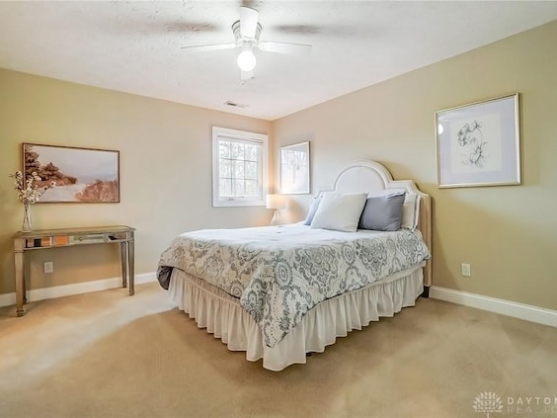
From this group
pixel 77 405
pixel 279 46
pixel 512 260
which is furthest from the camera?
pixel 512 260

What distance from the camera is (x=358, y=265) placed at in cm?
232

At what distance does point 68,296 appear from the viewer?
3251 millimetres

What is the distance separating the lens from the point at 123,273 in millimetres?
3604

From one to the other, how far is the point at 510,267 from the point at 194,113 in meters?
4.13

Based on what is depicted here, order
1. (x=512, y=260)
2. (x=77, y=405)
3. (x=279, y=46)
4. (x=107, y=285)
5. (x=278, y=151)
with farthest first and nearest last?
(x=278, y=151) > (x=107, y=285) > (x=512, y=260) > (x=279, y=46) > (x=77, y=405)

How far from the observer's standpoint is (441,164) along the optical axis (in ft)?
10.3

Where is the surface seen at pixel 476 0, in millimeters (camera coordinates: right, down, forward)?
(1415, -1495, 2180)

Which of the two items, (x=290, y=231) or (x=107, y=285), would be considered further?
(x=107, y=285)

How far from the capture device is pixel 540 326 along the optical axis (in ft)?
8.17

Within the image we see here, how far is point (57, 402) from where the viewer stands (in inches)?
59.2

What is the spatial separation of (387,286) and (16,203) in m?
3.84

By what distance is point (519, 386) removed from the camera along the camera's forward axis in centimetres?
170

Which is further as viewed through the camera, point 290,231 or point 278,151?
point 278,151

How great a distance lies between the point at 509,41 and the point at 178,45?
9.67ft

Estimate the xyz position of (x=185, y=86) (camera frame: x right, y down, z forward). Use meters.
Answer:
(-1.15, -1.50, 3.57)

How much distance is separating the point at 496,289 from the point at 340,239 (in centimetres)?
165

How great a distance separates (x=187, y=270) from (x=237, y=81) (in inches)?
88.8

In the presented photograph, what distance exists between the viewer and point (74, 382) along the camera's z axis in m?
1.67

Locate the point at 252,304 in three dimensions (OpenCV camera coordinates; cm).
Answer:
(-16, 57, 176)

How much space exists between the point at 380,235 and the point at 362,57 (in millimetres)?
1768

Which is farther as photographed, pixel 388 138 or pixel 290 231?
pixel 388 138

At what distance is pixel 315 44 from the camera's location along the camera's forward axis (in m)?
2.71
